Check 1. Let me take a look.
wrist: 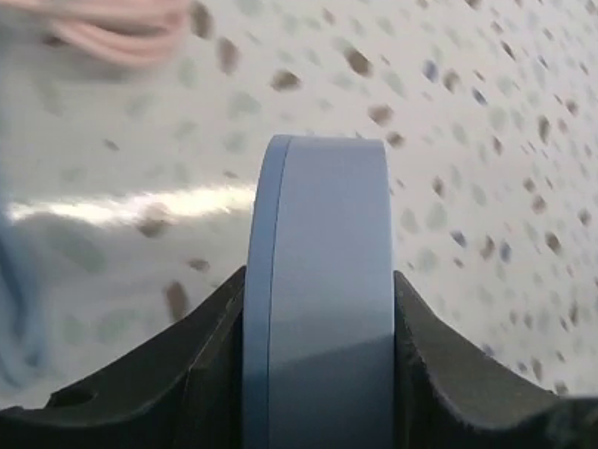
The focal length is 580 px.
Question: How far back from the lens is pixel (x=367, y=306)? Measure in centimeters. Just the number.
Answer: 10.7

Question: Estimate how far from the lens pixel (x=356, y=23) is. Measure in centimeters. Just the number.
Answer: 37.7

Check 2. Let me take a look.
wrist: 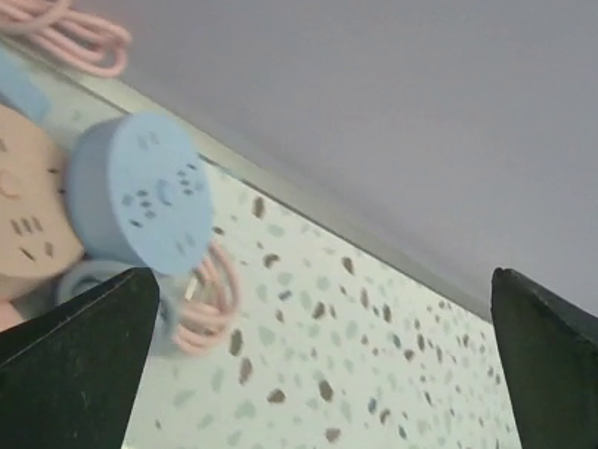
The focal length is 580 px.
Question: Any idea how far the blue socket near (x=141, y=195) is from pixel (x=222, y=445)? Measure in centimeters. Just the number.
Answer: 20.9

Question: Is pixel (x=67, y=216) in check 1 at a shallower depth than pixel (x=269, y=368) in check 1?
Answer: no

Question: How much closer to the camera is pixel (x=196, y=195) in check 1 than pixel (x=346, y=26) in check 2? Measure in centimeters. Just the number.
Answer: 5.7

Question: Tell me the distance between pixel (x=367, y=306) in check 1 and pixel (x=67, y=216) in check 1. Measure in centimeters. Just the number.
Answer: 20.5

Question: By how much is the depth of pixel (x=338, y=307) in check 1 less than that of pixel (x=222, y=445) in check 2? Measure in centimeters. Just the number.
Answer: 32.8

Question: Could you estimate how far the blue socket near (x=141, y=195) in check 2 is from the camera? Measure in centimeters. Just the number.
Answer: 32.6

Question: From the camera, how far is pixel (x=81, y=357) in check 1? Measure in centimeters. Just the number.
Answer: 27.4

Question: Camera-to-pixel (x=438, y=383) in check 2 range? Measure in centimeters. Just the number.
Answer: 67.0

